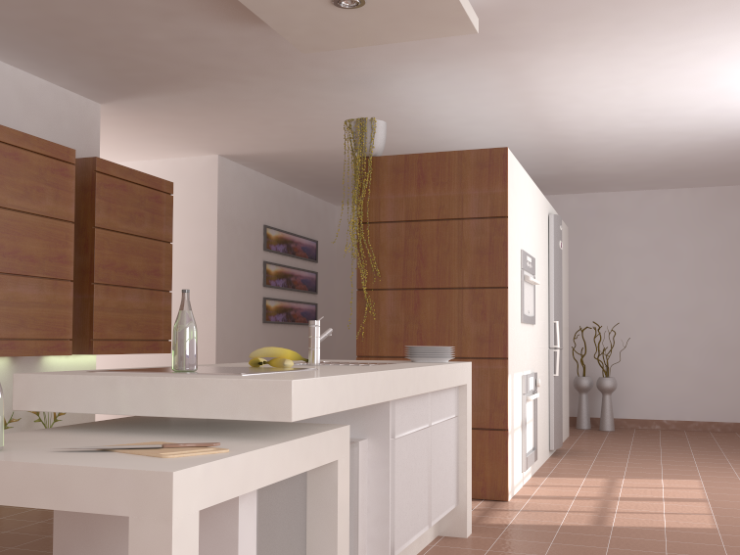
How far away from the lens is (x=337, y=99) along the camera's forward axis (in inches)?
229

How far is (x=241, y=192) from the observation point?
7.92 metres

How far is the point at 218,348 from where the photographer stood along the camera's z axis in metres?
7.43

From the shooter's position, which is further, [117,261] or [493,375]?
[117,261]

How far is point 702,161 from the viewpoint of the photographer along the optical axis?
7861mm

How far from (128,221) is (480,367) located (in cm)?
241

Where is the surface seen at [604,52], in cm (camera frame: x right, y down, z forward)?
(129, -124, 491)

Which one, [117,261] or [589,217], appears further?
[589,217]

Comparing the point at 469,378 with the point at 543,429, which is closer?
the point at 469,378

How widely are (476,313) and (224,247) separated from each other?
10.6ft

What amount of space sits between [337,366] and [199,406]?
109 cm

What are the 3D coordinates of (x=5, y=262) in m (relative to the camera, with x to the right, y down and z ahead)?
(-1.90, -0.08, 4.44)

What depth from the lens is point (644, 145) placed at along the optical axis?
23.6 ft

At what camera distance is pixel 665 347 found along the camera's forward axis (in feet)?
29.9

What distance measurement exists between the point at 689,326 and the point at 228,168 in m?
4.96

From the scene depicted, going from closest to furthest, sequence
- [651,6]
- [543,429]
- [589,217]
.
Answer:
1. [651,6]
2. [543,429]
3. [589,217]

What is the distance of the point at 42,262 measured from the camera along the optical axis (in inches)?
186

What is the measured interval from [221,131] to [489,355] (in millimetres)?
2965

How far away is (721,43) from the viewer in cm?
478

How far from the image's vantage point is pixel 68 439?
2107 millimetres

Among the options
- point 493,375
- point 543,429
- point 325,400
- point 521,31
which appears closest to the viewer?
point 325,400

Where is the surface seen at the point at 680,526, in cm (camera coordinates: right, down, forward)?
(151, 121, 427)

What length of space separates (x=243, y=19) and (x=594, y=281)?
6.01m
